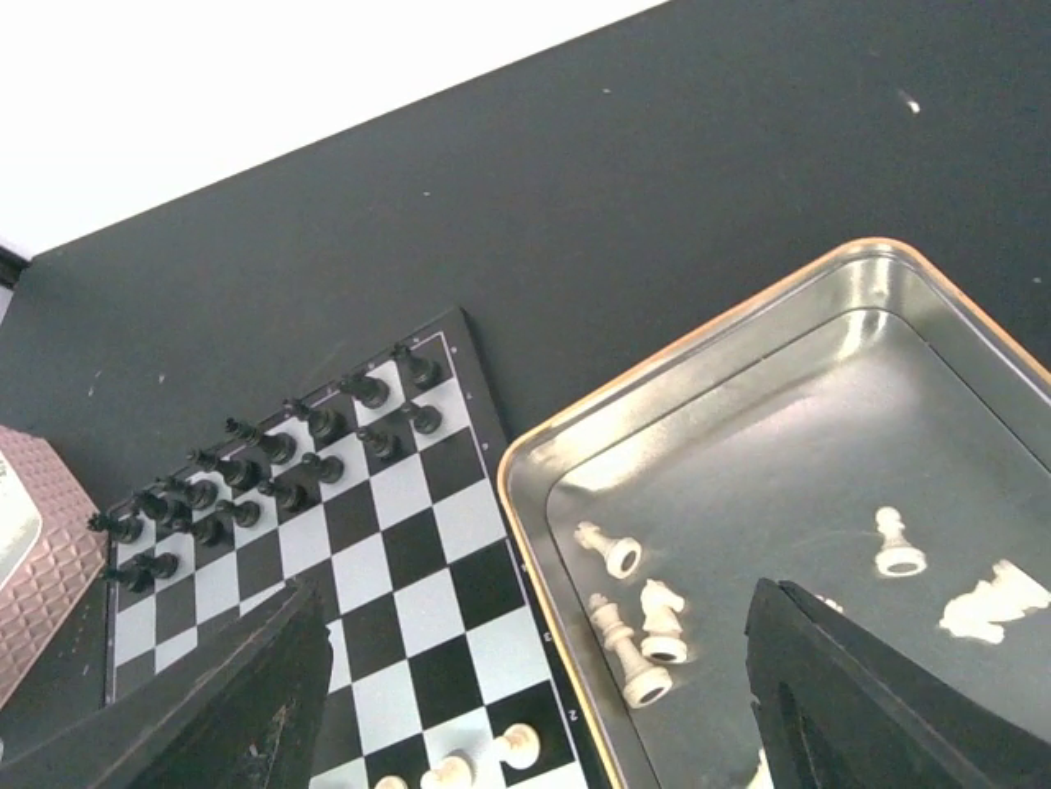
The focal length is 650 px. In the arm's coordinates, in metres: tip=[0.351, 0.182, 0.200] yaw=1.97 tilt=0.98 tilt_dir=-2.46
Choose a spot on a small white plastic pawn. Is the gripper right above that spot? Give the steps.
Small white plastic pawn: at (899, 559)
Spot straight below the gripper: (722, 683)
Error right in the picture ≈ 0.069 m
Error up in the picture ≈ 0.041 m
Picture right, in the arm's axes = (cos(yaw), sin(yaw)) = (cos(1.97), sin(1.97)) = (-0.389, 0.921)
Picture up, in the arm's axes = (-sin(yaw), cos(yaw)) = (-0.921, -0.389)
Move = error right × picture right + error up × picture up = 0.069 × (-0.389, 0.921) + 0.041 × (-0.921, -0.389) = (-0.065, 0.048) m
Target = tip + move = (0.351, 0.182) + (-0.065, 0.048) = (0.286, 0.230) m
Distance to move = √((-0.065)² + 0.048²) = 0.081 m
Lined up (within 0.02 m)? 0.081 ≥ 0.02, so no
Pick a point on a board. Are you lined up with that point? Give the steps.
Board: at (444, 650)
Spot straight below the gripper: (722, 683)
Error right in the picture ≈ -0.117 m
Error up in the picture ≈ 0.016 m
Picture right, in the arm's axes = (cos(yaw), sin(yaw)) = (cos(1.97), sin(1.97)) = (-0.389, 0.921)
Picture up, in the arm's axes = (-sin(yaw), cos(yaw)) = (-0.921, -0.389)
Move = error right × picture right + error up × picture up = -0.117 × (-0.389, 0.921) + 0.016 × (-0.921, -0.389) = (0.031, -0.114) m
Target = tip + move = (0.351, 0.182) + (0.031, -0.114) = (0.382, 0.068) m
Distance to move = √(0.031² + (-0.114)²) = 0.118 m
Lined up (within 0.02 m)? 0.118 ≥ 0.02, so no
